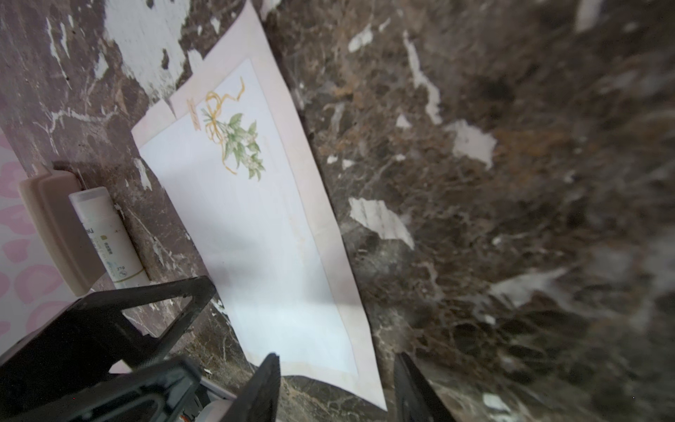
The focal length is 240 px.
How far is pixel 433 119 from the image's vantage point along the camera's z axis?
0.070 metres

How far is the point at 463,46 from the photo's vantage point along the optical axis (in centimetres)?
6.1

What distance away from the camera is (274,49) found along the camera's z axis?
8.8 centimetres

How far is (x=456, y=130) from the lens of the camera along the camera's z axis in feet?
0.222

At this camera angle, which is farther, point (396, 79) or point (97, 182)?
point (97, 182)

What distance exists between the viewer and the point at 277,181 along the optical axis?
109 millimetres

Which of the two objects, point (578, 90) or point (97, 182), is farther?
point (97, 182)

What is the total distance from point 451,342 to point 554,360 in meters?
0.030

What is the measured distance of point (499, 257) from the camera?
0.239ft

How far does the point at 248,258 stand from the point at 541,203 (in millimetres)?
135

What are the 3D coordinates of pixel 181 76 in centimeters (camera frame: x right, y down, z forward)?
(-7.7, -6.4, 11.8)

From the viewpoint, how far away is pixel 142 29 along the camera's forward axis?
0.400ft

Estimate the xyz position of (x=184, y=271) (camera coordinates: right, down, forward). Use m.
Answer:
(-0.125, 0.046, 0.195)

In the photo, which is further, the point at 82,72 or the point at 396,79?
the point at 82,72

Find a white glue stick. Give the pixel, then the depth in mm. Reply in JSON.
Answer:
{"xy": [109, 237], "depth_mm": 216}

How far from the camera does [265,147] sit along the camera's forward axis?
0.105 meters

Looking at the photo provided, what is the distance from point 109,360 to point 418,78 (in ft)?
0.764

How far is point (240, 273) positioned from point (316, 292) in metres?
0.060
